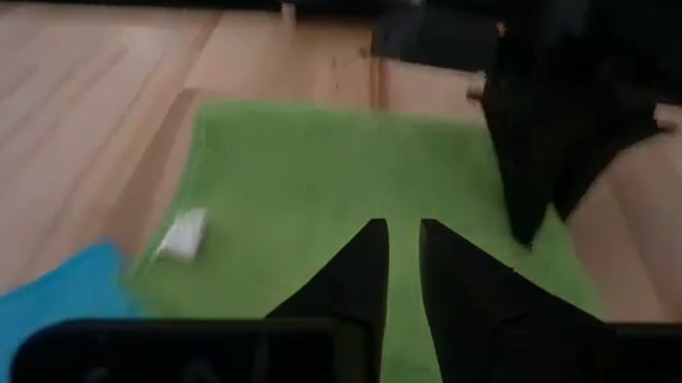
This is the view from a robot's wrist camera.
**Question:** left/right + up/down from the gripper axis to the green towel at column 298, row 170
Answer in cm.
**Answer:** Left: 5.2 cm, down: 2.6 cm.

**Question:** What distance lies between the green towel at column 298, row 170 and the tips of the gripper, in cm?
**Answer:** 13.9 cm.

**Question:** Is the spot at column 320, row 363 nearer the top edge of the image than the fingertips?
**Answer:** No.

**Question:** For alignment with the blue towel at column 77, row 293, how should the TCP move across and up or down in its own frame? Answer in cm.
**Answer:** Left: 14.0 cm, down: 5.8 cm.

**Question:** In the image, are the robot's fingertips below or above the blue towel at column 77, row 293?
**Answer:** Above.

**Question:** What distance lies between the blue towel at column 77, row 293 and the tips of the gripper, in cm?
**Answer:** 16.1 cm.

